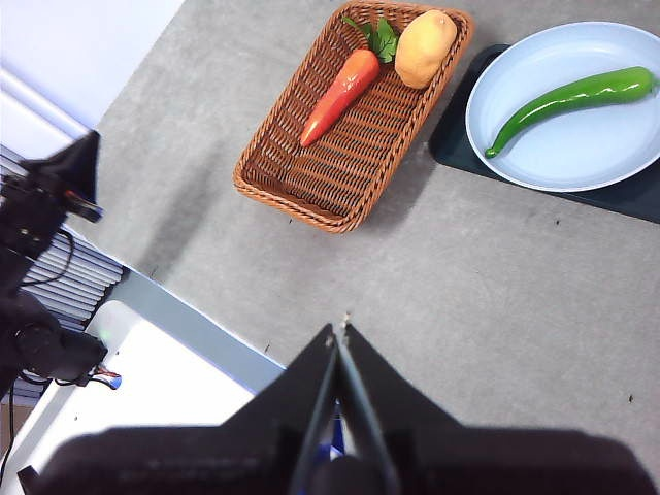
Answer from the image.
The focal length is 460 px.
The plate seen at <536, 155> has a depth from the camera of 47.4 centimeters.
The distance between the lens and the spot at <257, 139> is 55.7 centimeters.
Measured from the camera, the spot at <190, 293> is 59.2 centimeters away.
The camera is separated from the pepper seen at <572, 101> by 45.7 centimeters.
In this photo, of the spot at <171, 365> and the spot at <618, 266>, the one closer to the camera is the spot at <618, 266>.
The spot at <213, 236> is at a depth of 61.4 centimeters.
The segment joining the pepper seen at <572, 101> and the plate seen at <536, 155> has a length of 5.9 centimeters.
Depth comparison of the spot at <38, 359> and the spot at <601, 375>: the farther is the spot at <38, 359>.
